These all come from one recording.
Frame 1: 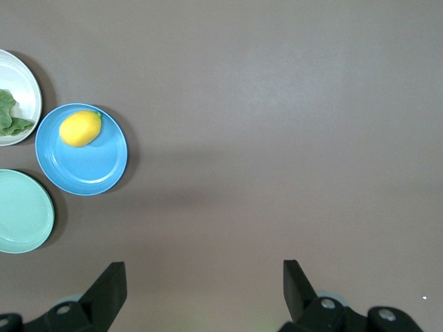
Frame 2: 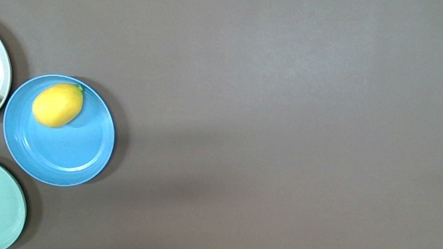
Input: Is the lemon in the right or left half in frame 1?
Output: left
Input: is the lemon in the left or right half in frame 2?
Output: left
